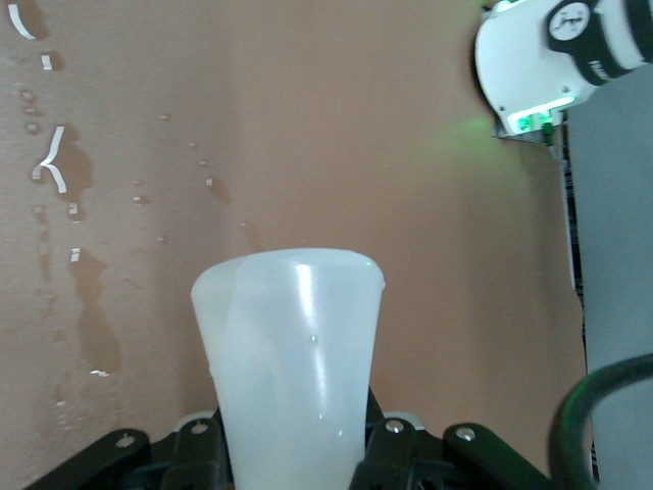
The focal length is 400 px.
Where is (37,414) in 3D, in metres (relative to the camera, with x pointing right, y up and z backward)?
(-0.182, -0.105, -0.244)

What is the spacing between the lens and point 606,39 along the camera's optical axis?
0.418 m

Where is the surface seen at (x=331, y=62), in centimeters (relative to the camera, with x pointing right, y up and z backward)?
(0.2, 18.2, -39.0)

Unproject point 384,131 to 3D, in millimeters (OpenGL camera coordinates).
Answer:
(60, 126, -429)

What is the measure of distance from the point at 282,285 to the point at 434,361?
0.389m

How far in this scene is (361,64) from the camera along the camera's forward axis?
1.357ft

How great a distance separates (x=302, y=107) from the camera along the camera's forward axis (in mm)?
368

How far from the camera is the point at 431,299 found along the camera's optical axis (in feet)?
1.519

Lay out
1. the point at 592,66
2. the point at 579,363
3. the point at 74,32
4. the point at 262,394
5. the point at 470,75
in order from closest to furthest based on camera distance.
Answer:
the point at 262,394
the point at 74,32
the point at 592,66
the point at 470,75
the point at 579,363

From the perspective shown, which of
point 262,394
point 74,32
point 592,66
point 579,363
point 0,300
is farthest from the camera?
point 579,363

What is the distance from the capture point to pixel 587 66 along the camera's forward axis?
442 mm

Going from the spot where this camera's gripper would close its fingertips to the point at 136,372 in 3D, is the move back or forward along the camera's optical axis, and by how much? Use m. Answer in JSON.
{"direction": "forward", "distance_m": 0.114}

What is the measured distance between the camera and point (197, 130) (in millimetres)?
310

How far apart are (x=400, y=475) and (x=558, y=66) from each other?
20.54 inches

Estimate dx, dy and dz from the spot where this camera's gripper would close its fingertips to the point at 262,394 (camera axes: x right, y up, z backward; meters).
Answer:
(-0.009, 0.016, 0.047)

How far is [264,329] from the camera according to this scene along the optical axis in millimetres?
117

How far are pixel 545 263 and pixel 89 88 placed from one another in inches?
25.16

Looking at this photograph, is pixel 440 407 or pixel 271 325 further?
pixel 440 407

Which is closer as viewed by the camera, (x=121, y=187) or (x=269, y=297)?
(x=269, y=297)

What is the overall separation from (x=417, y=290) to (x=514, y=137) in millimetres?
297

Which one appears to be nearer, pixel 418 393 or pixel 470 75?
pixel 418 393

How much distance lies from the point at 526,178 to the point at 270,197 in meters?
0.446

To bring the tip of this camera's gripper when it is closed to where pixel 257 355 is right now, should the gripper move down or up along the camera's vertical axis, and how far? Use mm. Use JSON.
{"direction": "up", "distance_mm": 27}

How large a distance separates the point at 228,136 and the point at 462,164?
317 mm

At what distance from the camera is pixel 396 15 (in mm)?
448

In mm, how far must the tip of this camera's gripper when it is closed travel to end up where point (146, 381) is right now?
172

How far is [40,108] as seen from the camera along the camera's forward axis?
25.1 cm
